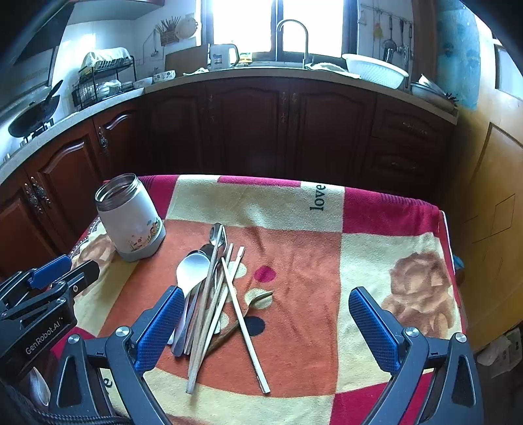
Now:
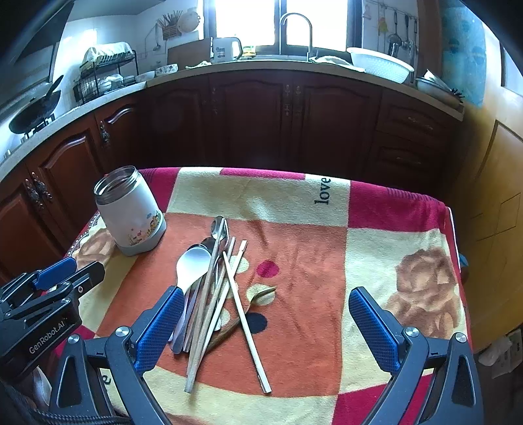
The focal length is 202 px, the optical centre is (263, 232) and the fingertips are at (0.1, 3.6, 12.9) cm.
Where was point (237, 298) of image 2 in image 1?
[236, 302]
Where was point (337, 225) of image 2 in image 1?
[332, 231]
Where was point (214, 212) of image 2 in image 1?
[212, 219]
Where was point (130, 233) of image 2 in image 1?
[130, 240]
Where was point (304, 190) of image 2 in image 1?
[299, 197]
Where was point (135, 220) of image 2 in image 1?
[136, 226]
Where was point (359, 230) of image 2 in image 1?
[353, 235]
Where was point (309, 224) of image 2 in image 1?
[304, 230]
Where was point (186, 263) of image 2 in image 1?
[186, 269]
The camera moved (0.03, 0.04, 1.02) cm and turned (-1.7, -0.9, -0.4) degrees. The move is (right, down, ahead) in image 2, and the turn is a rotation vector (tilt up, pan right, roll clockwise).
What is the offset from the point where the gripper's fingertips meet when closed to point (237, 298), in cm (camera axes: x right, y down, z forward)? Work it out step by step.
Same point in image 1: (236, 302)
Lens distortion: small
Corrected for the turn = (236, 302) rotated by (1.7, 0.9, 0.4) degrees = (239, 295)
Shift in y = 295 - 298 = -3 px, too small to triangulate
Depth ~ 24.2 cm
Right of the camera ~ -3.2 cm
Down from the camera ~ 8.3 cm
Offset = (right, down, depth) - fingertips = (-3.2, 8.3, 24.2) - (0.1, 3.6, 12.9) = (-3.3, 4.7, 11.3) cm
Would the fingertips close on that exact spot? no
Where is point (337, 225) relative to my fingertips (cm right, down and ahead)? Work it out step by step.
Same point in image 1: (332, 231)
Lens distortion: small
Corrected for the turn = (332, 231) rotated by (1.7, 0.9, 0.4) degrees = (336, 225)
Shift in x = 336 - 337 = -1 px, too small to triangulate
Depth ~ 32.5 cm
Right of the camera ~ 12.4 cm
Down from the camera ~ -1.1 cm
Offset = (right, down, depth) - fingertips = (12.4, -1.1, 32.5) - (0.1, 3.6, 12.9) = (12.3, -4.7, 19.6) cm
Would the fingertips close on that exact spot? no
